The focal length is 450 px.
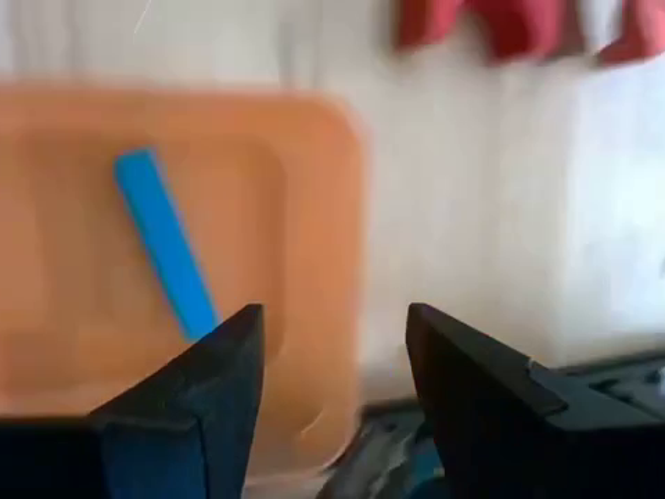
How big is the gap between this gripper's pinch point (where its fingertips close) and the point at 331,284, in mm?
108

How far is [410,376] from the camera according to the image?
244mm

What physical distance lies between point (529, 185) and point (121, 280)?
208 mm

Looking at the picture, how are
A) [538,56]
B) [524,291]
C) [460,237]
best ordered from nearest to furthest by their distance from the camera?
[538,56] → [460,237] → [524,291]

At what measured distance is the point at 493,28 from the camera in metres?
0.209

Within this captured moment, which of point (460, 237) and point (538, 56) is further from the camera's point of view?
point (460, 237)

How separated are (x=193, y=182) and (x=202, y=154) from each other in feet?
0.041

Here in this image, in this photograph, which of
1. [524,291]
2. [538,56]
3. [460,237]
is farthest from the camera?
[524,291]

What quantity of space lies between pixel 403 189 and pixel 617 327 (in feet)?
0.567

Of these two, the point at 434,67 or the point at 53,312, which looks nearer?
the point at 53,312

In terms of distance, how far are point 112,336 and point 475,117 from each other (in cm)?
19.8

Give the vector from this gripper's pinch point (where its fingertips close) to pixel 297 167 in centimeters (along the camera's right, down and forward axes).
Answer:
(-1.8, -5.6, 9.2)

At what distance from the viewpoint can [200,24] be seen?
0.177m

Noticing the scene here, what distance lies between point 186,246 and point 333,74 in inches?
3.88

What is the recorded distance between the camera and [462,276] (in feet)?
0.794

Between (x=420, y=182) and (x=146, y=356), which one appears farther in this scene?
(x=420, y=182)

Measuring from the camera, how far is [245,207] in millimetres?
197

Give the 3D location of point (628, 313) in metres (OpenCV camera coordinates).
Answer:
(0.181, 0.040, 0.288)

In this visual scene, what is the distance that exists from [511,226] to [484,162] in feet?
0.128

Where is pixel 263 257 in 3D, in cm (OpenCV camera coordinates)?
(-3.2, 0.3, 20.4)

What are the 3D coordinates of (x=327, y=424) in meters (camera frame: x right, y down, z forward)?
(-0.002, 0.064, 0.165)

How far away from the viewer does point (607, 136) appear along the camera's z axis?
10.09 inches

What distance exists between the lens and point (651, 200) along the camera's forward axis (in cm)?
27.6

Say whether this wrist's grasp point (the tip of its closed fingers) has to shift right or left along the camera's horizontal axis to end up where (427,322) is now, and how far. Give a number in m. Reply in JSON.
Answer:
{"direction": "right", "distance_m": 0.018}

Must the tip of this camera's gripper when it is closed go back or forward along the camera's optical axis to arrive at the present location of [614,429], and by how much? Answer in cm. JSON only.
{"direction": "back", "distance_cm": 5.8}

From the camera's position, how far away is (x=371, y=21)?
0.200 m

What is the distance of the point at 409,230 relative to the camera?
22.6 cm
